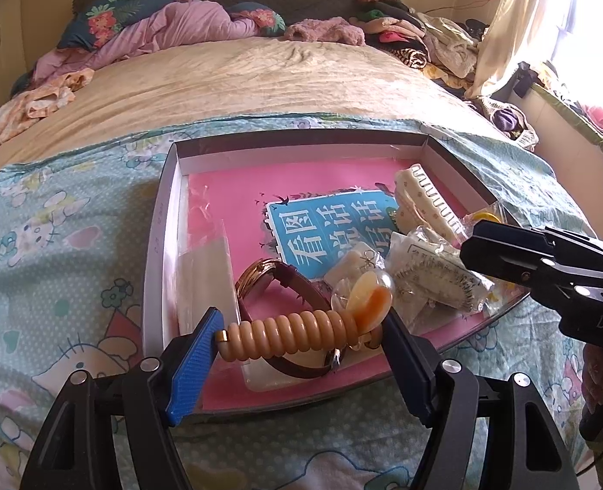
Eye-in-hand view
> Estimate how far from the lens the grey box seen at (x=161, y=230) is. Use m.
Approx. 0.159m.
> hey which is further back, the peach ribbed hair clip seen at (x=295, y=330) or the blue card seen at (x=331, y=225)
The blue card.
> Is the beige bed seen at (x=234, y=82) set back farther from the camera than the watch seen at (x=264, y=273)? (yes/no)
Yes.
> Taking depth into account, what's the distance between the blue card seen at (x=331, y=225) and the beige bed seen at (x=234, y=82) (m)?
Approx. 0.435m.
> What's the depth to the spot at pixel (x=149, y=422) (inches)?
Approx. 1.8in.
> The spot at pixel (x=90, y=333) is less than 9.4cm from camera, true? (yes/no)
No.
